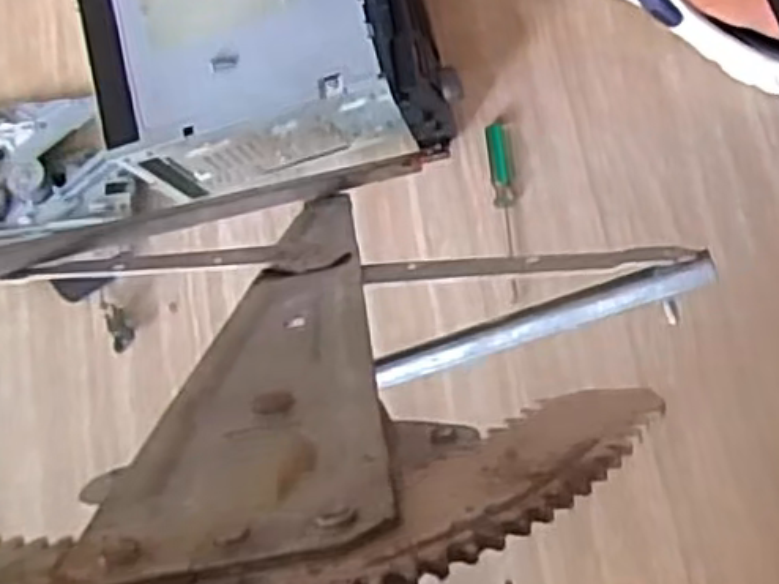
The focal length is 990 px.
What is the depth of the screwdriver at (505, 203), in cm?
61.8
